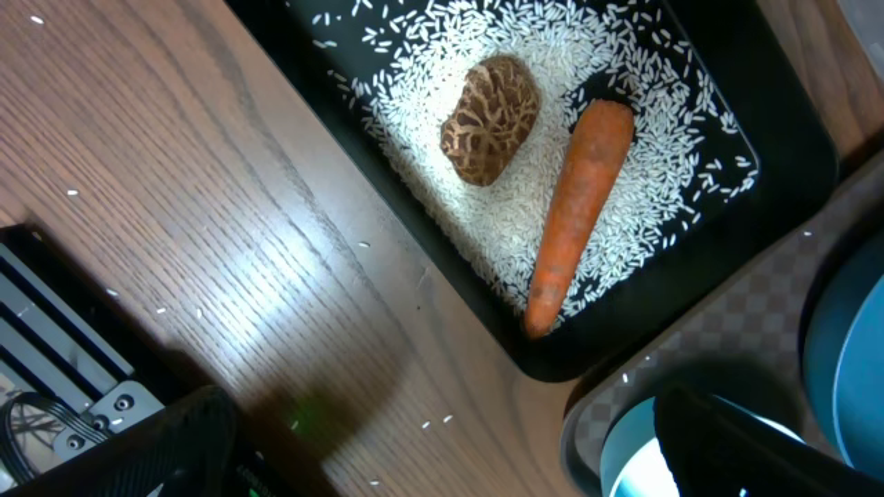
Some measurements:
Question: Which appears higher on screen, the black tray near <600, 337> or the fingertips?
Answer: The black tray near <600, 337> is higher in the 2D image.

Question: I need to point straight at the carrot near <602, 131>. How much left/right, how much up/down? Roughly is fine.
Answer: About 8 cm to the right and 3 cm up.

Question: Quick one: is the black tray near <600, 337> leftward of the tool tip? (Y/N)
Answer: N

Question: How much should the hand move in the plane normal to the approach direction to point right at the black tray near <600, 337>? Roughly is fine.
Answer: The alignment correction needed for the black tray near <600, 337> in the end effector's frame is 9 cm to the right and 8 cm down.

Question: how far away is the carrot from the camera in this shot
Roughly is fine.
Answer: Depth: 22 cm.

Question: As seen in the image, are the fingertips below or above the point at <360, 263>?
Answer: The fingertips appear below the point at <360, 263> in the image.

